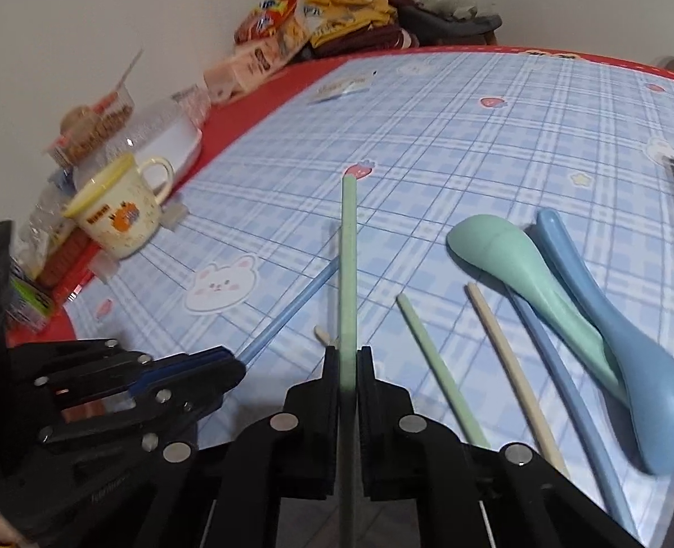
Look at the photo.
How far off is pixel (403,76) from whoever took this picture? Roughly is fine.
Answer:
about 16 inches
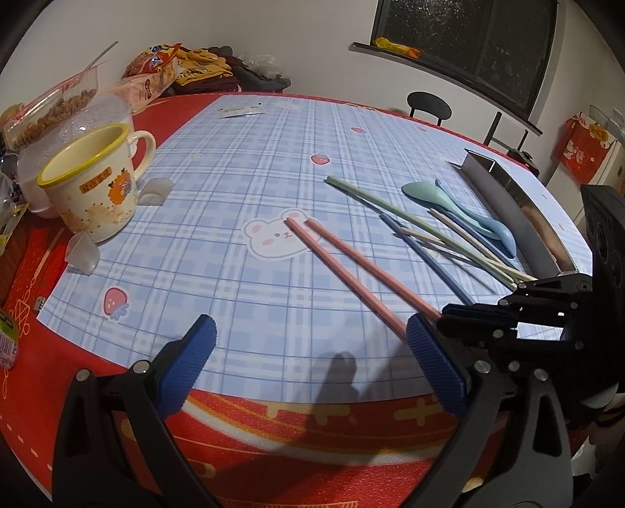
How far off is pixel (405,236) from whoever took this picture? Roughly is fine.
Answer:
about 9 inches
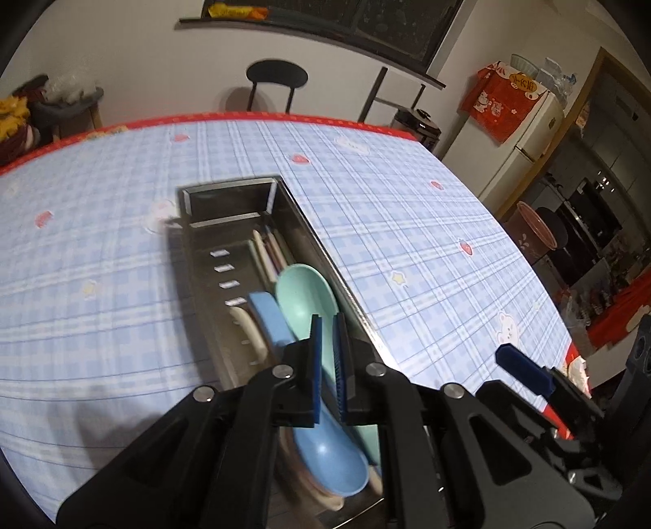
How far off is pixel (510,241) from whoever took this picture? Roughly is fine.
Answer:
about 16 inches
